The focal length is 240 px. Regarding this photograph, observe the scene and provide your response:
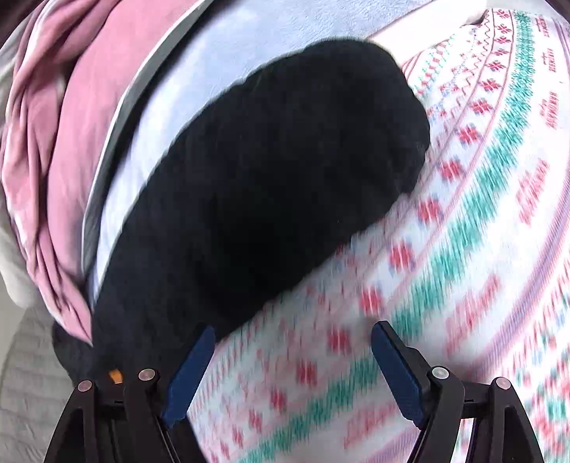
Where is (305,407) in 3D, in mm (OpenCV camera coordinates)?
(12, 103, 116)

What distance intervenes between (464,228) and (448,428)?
0.086m

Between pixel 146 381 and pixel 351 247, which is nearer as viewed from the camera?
pixel 146 381

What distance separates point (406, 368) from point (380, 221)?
0.072m

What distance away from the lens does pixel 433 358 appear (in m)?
0.085

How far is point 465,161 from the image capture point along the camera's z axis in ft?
0.304

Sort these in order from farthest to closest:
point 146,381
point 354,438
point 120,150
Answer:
point 120,150 > point 354,438 > point 146,381

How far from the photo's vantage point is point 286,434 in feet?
0.383

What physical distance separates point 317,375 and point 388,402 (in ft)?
0.143

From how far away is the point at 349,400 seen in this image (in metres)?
0.103

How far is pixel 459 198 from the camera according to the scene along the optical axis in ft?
0.305

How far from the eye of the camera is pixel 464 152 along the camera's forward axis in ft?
0.306

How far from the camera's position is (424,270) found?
98mm

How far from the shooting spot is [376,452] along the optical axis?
0.080 m

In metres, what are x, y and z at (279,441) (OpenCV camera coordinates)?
(-0.005, 0.141, 0.117)

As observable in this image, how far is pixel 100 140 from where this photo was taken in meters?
0.231

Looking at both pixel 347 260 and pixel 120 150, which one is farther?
pixel 120 150

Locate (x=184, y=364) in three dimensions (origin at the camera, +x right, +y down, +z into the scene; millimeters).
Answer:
(-40, 50, 78)

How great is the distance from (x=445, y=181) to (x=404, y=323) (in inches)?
2.85

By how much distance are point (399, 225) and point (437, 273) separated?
1.18 inches

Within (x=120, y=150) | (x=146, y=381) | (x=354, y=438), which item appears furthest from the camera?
(x=120, y=150)

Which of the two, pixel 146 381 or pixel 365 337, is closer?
pixel 146 381
